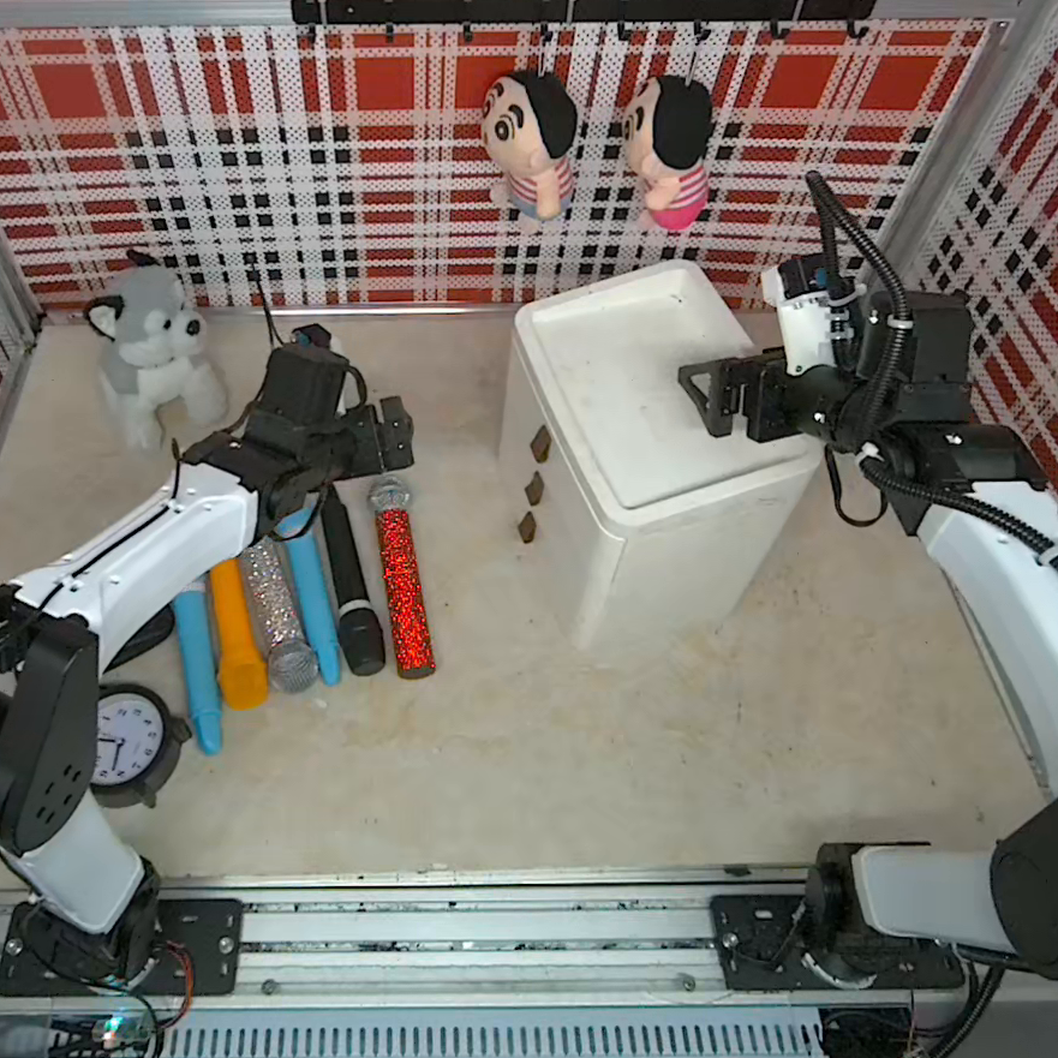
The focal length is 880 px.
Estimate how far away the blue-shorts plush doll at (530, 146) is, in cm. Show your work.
Real size ≈ 16.6 cm
Edge pixels: (530, 69), (530, 223)
Apparent size = 223 − 69 = 154 px
Depth = focal length × real size ÷ apparent size = 880 × 16.6 ÷ 154 = 94.9 cm
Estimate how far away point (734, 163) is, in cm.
110.6
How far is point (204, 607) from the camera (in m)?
0.934
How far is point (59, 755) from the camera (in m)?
0.460
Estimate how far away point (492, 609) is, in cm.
95.4
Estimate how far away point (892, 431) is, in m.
0.590
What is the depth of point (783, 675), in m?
0.907
